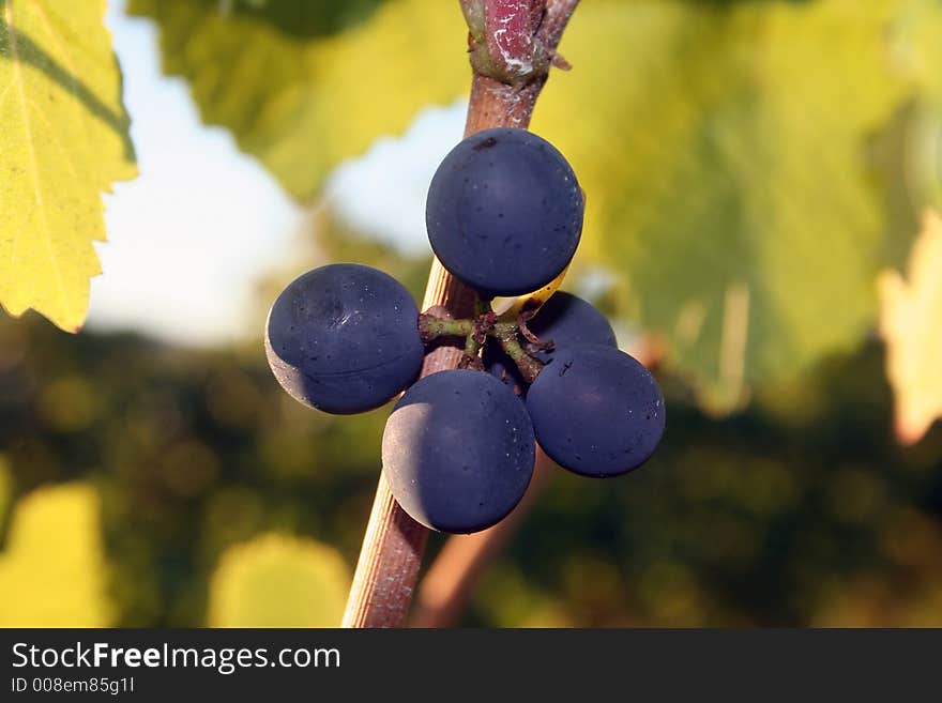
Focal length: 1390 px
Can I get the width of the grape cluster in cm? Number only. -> 3.4
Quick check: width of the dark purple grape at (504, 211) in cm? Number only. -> 1.4
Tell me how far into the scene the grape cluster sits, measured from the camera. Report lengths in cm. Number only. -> 13.4
